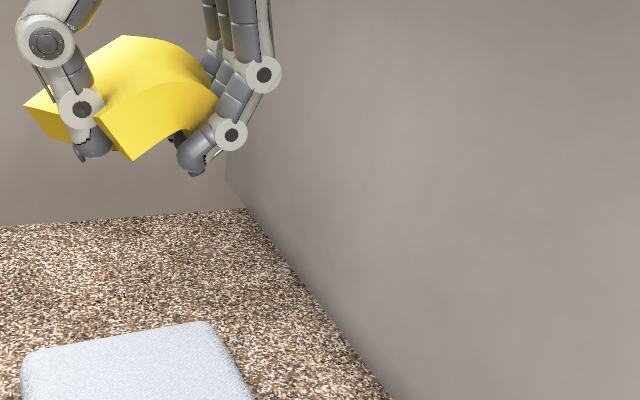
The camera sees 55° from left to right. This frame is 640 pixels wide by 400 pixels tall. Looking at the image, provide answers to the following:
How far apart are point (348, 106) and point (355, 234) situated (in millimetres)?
136

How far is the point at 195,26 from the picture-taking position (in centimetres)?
181.8

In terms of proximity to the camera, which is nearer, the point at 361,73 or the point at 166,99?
the point at 166,99

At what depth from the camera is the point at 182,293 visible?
72.5 cm

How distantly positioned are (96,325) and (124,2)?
1.291 metres

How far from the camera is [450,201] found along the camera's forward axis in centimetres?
50.9

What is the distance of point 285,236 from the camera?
82.4 centimetres

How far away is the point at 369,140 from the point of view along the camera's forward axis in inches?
24.28

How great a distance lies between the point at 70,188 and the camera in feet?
6.117

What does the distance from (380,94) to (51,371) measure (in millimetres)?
384

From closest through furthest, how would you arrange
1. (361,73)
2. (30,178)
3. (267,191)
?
(361,73), (267,191), (30,178)

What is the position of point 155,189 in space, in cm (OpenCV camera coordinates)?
(-53.2, -3.4, 198.7)

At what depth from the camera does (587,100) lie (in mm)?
383

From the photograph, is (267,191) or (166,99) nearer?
(166,99)

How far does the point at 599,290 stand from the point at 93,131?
12.81 inches

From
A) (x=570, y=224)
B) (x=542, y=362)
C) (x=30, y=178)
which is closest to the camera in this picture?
(x=570, y=224)

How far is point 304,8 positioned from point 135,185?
4.467 feet

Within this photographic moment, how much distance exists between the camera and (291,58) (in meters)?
0.769

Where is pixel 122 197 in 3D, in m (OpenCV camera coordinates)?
(-0.627, -0.008, 1.950)

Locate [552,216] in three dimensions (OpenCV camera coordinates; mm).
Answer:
(157, 11, 414)

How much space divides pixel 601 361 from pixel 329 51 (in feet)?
1.407

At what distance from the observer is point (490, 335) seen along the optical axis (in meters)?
0.477

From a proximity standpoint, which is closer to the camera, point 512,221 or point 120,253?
point 512,221
